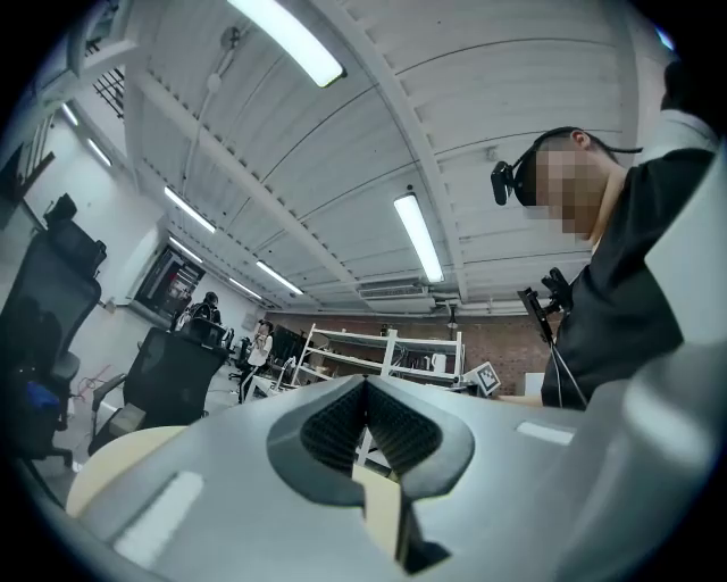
Input: Please identify which of the surface at (311, 274) and the surface at (220, 335) is nearest the camera.
Output: the surface at (220, 335)
Input: What's the depth of the surface at (464, 276) in this frame in meters?
Output: 2.16 meters
Input: What depth would a depth sensor at the camera report for the surface at (412, 204) in meters?
Output: 1.32 meters
Input: Who's closer to the camera, the surface at (368, 439) or the surface at (294, 337)?
Output: the surface at (368, 439)
Input: Need depth of the surface at (281, 260) from the camera. Measure in meters.
Output: 3.57 meters
Input: Find the distance between the surface at (311, 274) and the surface at (464, 276). Measure in meters.
Output: 2.96 meters
